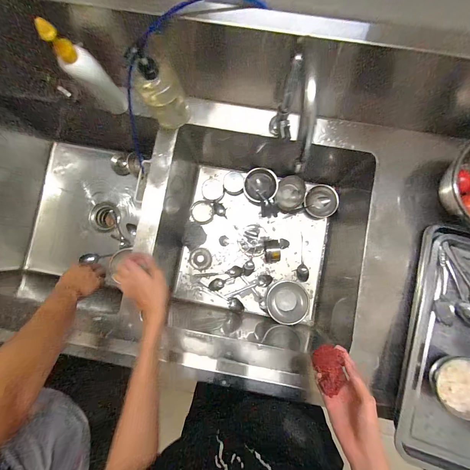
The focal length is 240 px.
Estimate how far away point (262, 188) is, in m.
0.809
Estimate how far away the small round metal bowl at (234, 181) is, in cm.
84.7
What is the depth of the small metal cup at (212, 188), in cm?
85.2
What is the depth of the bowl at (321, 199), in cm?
82.0
